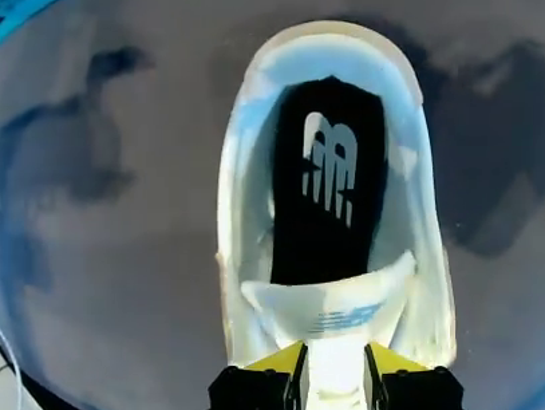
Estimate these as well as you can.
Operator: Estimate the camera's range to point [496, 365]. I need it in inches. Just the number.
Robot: 7.9
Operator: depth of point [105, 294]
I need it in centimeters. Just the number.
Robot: 24.4
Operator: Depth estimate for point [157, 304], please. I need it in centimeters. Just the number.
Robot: 23.4
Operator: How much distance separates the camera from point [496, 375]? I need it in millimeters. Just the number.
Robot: 203
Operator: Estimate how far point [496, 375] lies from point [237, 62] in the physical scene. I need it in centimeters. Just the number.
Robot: 40.5
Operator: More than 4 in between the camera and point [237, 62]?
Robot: Yes
